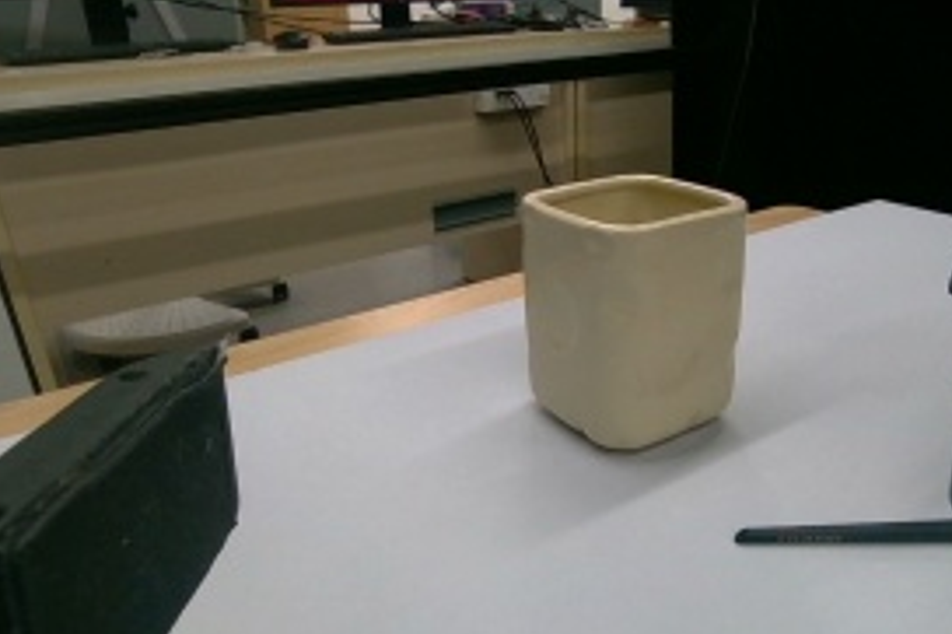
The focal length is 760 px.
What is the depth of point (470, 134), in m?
1.62
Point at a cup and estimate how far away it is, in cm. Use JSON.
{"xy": [631, 239], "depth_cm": 29.8}
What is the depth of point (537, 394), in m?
0.37
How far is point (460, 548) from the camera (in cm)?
29.2
